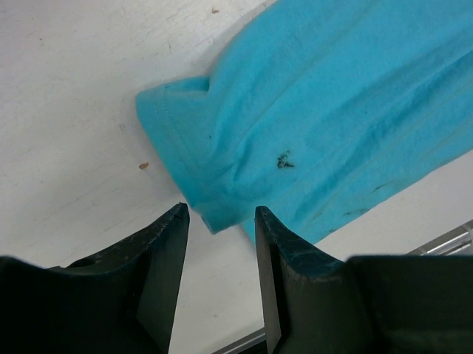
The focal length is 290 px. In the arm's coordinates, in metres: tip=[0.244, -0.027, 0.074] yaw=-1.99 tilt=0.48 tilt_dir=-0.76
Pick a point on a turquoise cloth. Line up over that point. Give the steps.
Turquoise cloth: pixel (335, 101)
Spot straight below the gripper: (212, 180)
Error right in the image ≈ 0.081 m
Error up in the image ≈ 0.046 m
Image right, in the arm's axes = (cos(yaw), sin(yaw)) = (cos(-1.99), sin(-1.99)) = (-0.407, -0.913)
Image up, in the arm's axes = (-sin(yaw), cos(yaw)) = (0.913, -0.407)
Move = error right * image right + error up * image up = 0.081 * (-0.407, -0.913) + 0.046 * (0.913, -0.407) = (0.009, -0.093) m
New position = tip + move = (0.244, -0.027) + (0.009, -0.093) = (0.253, -0.120) m
Distance to move = sqrt(0.009^2 + (-0.093)^2) = 0.093 m
Lined up to begin with (within 0.02 m)? 0.093 >= 0.02, so no
